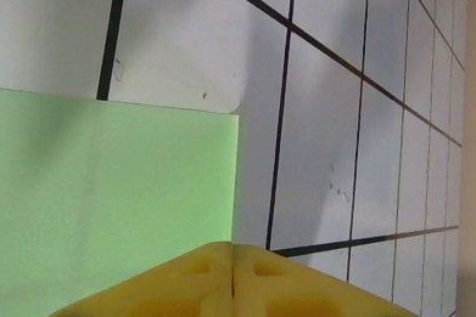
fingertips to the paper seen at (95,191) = 46 mm
